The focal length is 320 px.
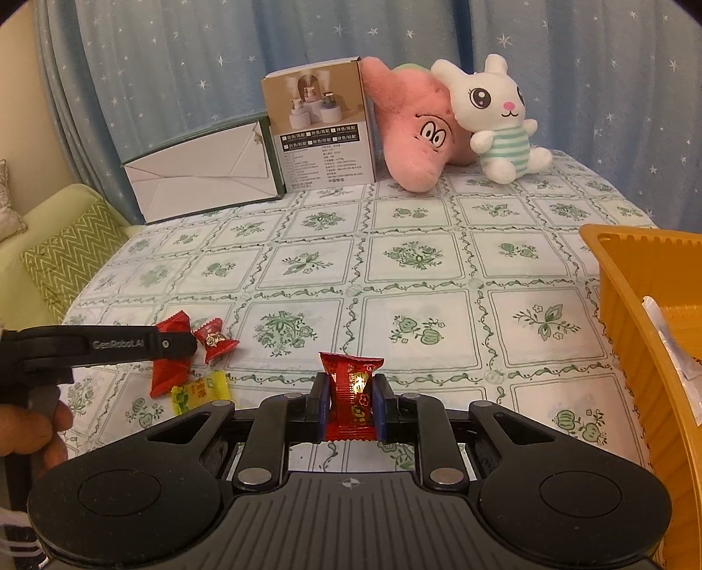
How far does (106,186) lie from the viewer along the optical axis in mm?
1021

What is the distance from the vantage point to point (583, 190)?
35.7 cm

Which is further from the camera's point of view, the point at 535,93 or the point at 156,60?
the point at 156,60

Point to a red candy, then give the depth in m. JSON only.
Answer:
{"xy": [352, 395], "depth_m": 0.136}

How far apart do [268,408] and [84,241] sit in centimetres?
119.0

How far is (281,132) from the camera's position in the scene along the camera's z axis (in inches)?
15.98

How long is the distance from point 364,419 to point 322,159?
0.391 m

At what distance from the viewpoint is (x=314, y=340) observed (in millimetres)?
239

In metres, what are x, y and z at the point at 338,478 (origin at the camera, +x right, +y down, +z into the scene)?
(-0.002, 0.034, 0.057)

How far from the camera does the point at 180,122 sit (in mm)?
781

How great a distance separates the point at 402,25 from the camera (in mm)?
426

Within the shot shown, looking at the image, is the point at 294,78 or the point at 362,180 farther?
the point at 362,180

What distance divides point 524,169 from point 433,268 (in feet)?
0.806

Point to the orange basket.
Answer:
(632, 281)

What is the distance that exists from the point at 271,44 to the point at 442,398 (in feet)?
2.759

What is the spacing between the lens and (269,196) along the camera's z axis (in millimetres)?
448

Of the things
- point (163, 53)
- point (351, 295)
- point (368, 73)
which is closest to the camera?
point (351, 295)

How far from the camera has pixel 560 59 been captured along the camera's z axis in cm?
39.9

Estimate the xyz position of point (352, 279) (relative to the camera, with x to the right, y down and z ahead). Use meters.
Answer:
(0.002, -0.021, 0.282)
